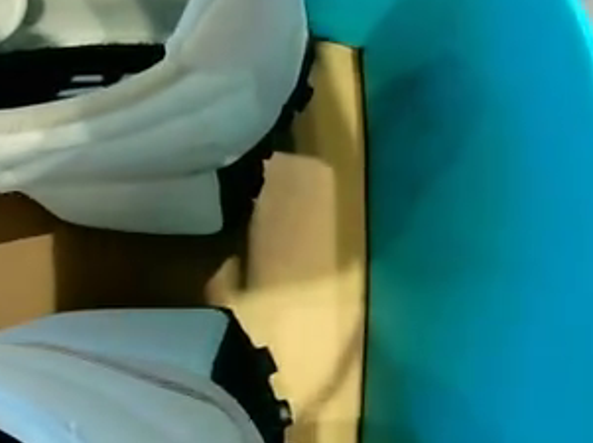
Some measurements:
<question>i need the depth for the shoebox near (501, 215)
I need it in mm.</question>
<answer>115</answer>
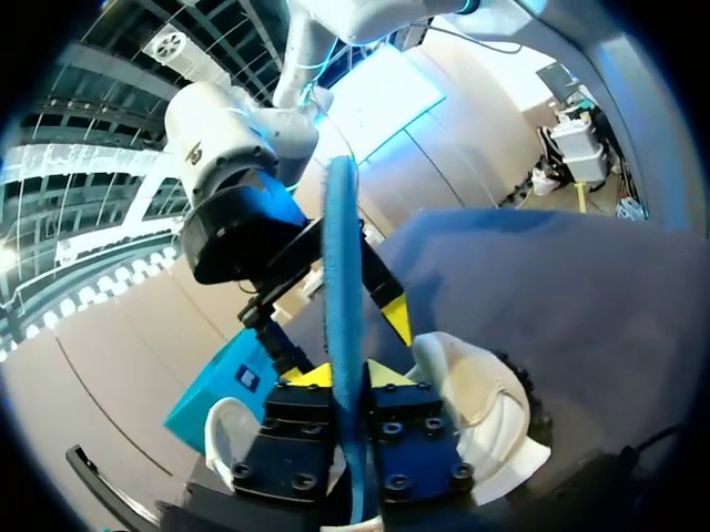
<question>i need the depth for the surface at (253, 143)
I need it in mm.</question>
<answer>171</answer>
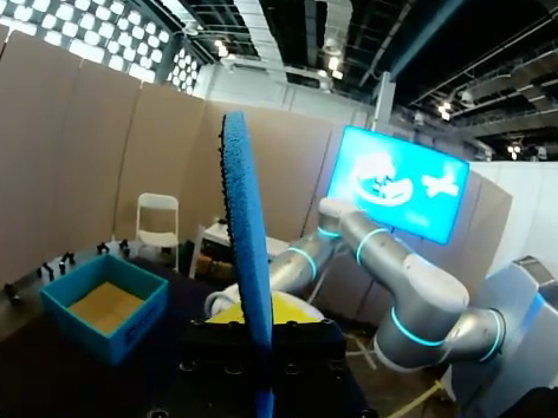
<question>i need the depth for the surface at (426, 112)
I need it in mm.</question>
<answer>6078</answer>
